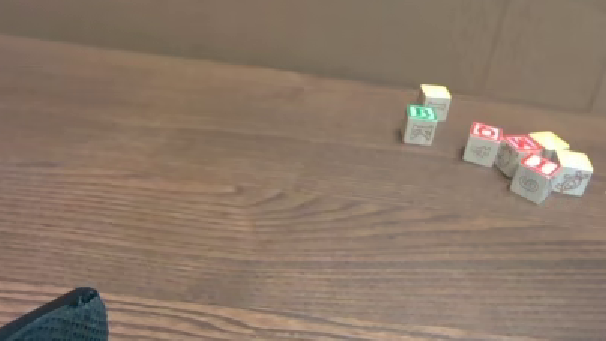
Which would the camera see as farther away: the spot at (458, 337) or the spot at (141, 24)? spot at (141, 24)
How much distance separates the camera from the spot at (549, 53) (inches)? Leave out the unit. 22.2
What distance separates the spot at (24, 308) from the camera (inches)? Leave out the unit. 11.6
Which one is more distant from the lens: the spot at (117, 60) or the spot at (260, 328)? spot at (117, 60)
